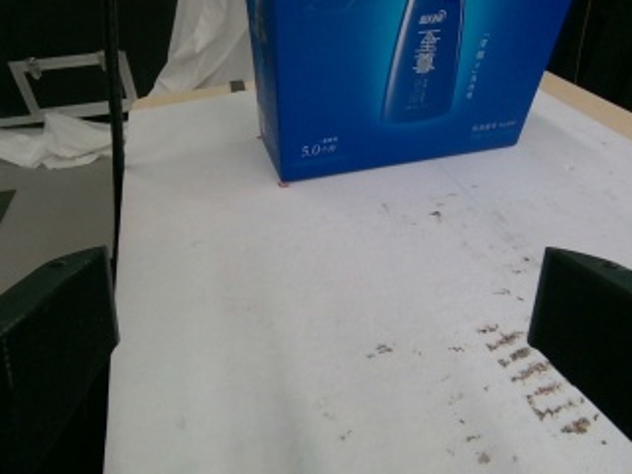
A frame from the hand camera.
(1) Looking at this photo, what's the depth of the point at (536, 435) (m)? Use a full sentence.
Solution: Along the camera's viewing axis, the point at (536, 435) is 0.228m out.
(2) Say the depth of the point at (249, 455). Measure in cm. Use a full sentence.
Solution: Looking through the camera, the point at (249, 455) is about 21.6cm away.
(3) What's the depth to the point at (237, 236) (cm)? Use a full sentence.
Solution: The estimated depth of the point at (237, 236) from the camera is 34.4cm.
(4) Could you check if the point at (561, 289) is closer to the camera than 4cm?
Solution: No
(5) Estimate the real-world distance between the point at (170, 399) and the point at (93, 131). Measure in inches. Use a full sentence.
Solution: Measured point to point, the point at (170, 399) and the point at (93, 131) are 66.8in apart.
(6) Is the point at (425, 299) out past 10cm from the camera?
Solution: Yes
